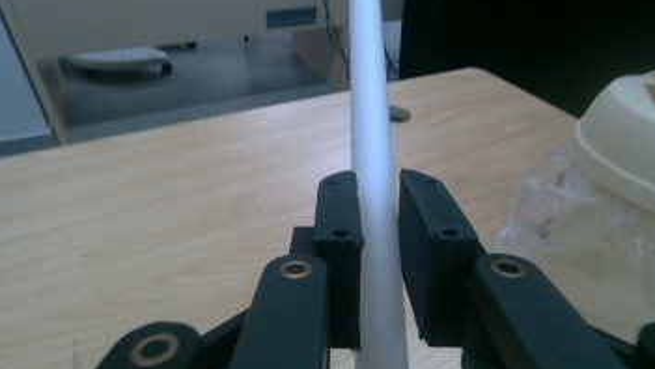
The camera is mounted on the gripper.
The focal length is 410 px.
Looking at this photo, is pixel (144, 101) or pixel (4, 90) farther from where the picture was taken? Pixel (144, 101)
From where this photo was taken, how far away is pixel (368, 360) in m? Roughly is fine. 0.1 m
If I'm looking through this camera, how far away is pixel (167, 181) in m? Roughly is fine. 0.4 m
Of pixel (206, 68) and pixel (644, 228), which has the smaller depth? Pixel (644, 228)
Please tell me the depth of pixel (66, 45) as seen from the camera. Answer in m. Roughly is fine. 1.3 m
